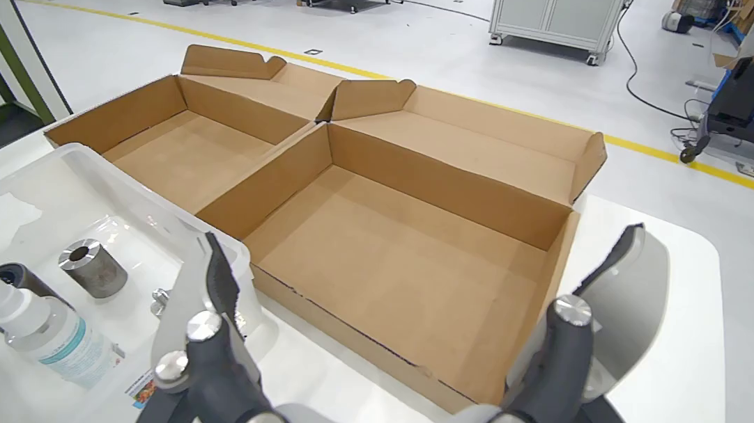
Question: How wide is the sleeve at [93, 268] where the fingers would close on it?
Answer: 3.8cm.

Question: What is the real-world size of the sleeve at [93, 268] at its longest?
Answer: 6.3cm.

Question: Given the bottle at [44, 332] and the sleeve at [93, 268], return the one farther from the camera.
Answer: The sleeve.

